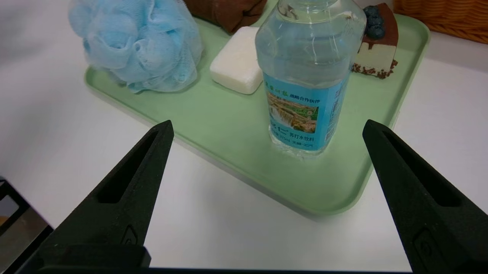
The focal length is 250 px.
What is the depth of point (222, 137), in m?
0.266
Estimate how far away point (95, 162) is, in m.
0.280
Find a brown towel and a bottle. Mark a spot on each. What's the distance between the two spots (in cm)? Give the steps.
Brown towel: pixel (231, 13), depth ≈ 32.0 cm
Bottle: pixel (309, 36), depth ≈ 13.1 cm
Offset across the image ≈ 12.0 cm
Depth offset = 32.0 − 13.1 = 18.9 cm
Total distance = √(offset across the image² + depth offset²) = √(12.0² + 18.9²) = 22.4 cm
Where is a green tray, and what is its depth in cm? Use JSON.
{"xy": [219, 117], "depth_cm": 28.0}
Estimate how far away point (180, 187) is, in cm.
24.8
